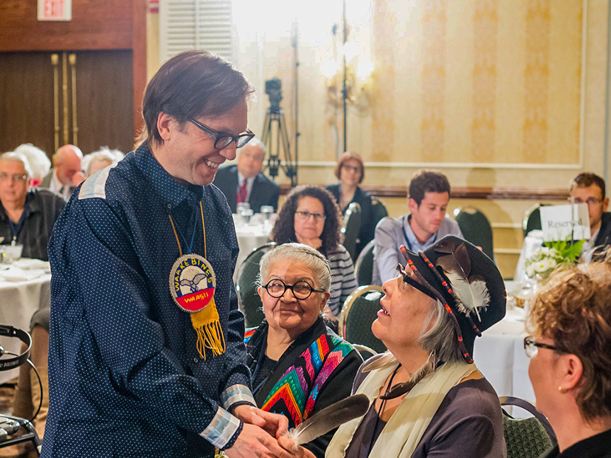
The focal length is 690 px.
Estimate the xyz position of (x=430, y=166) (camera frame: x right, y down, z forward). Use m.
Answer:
(1.39, -0.69, 7.78)

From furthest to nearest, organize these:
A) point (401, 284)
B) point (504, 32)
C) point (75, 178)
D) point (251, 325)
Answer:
point (504, 32)
point (75, 178)
point (251, 325)
point (401, 284)

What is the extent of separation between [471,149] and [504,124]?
1.40ft

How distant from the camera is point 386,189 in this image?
306 inches

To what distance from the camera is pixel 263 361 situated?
6.91 ft

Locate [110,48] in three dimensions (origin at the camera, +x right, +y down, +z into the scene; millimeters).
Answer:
(-2288, -2115, 8034)

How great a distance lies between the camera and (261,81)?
7912 millimetres

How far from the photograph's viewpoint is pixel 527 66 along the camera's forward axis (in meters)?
7.50

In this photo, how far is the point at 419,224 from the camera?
153 inches

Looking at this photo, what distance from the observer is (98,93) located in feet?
27.1

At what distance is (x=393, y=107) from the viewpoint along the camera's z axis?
780 centimetres

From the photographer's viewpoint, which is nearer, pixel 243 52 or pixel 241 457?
pixel 241 457

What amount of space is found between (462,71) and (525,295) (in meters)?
4.69

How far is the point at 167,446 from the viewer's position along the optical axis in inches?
53.4

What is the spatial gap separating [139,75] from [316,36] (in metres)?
2.10

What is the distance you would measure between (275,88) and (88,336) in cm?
662

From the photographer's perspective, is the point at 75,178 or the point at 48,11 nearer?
the point at 75,178

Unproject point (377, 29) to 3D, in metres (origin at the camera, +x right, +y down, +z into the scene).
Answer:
(0.80, -2.23, 7.77)

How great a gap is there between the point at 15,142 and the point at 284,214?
5911mm

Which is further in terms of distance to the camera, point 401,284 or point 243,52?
point 243,52

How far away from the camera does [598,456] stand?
1.17 metres

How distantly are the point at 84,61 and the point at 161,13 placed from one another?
114 cm

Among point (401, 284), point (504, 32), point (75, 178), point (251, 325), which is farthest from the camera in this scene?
point (504, 32)
